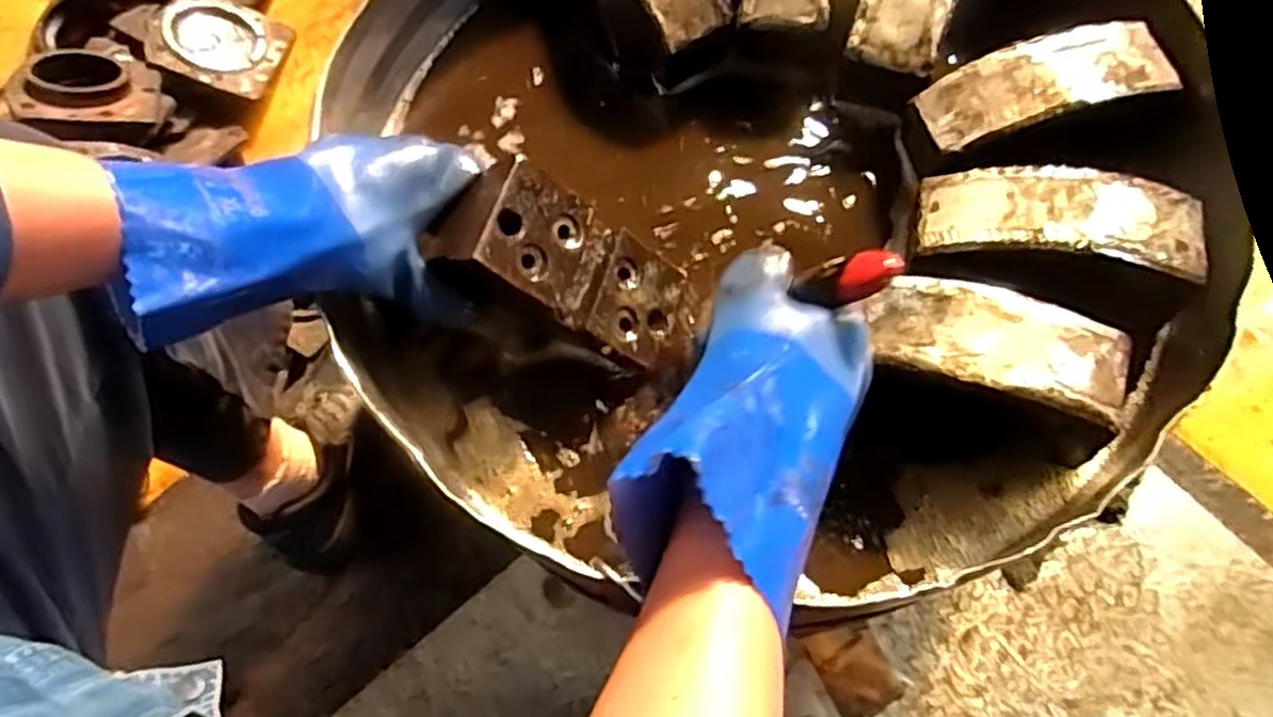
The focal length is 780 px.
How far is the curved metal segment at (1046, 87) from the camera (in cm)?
48.8
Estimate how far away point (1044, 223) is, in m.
0.441
